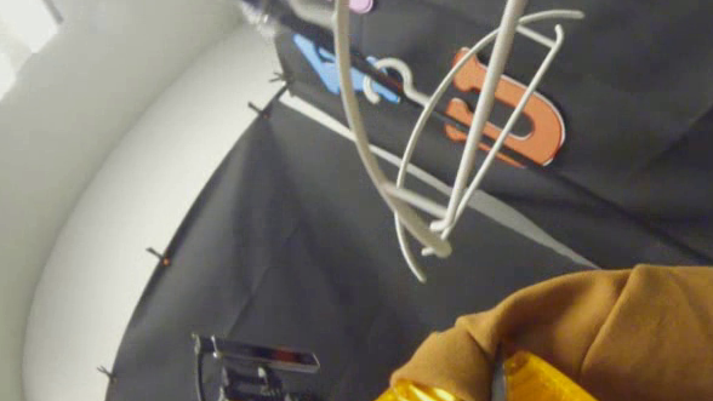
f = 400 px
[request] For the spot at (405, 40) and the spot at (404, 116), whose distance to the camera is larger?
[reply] I'd go with the spot at (404, 116).
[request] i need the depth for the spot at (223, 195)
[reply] The camera is 1293mm from the spot at (223, 195).
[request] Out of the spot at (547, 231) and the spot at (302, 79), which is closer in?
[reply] It looks like the spot at (547, 231) is nearer.
